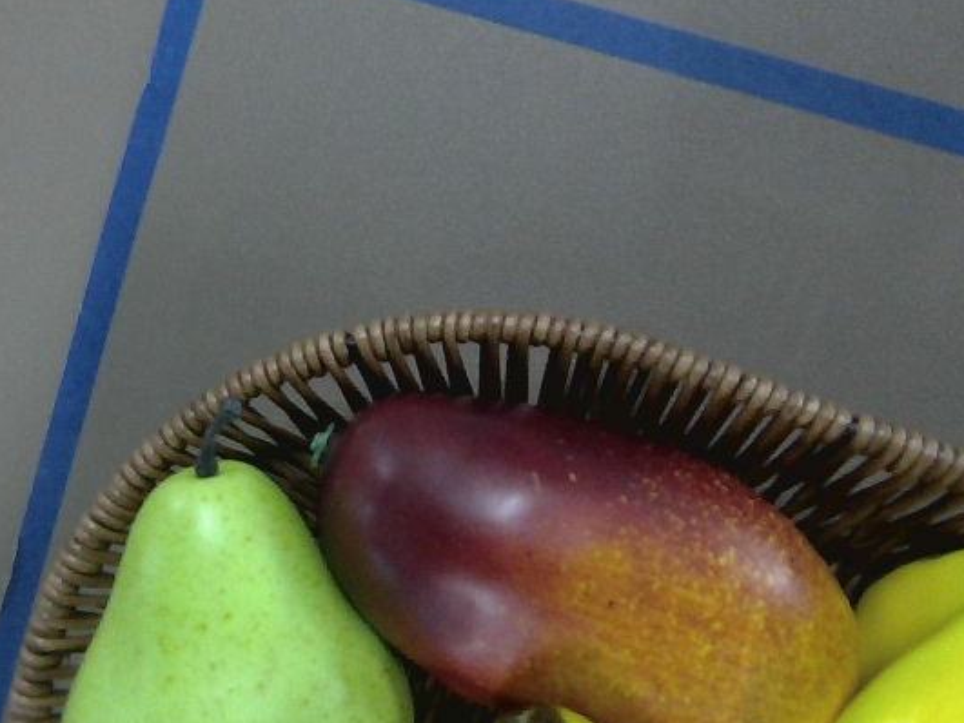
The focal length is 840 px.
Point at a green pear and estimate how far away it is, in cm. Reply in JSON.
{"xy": [236, 698], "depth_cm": 16.1}
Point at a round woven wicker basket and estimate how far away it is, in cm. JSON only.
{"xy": [874, 489], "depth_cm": 17.8}
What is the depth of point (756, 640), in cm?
15.5
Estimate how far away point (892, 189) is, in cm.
20.1
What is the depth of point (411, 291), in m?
0.22
